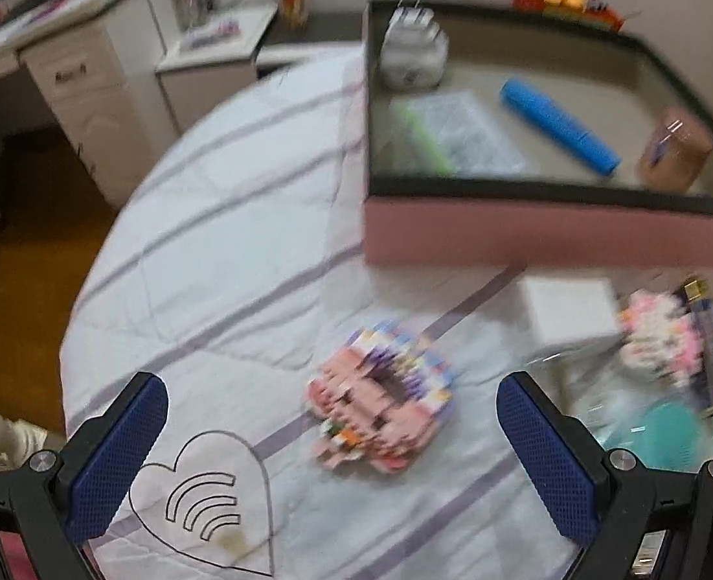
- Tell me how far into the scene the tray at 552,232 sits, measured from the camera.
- 17.3 cm.
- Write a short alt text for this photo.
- A robot gripper reaches over a cluttered table with a striped white cover and small colorful objects.
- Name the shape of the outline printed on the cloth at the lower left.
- A heart
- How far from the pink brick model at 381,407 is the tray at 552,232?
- 11.4 cm.
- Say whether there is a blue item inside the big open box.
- Yes, there is.
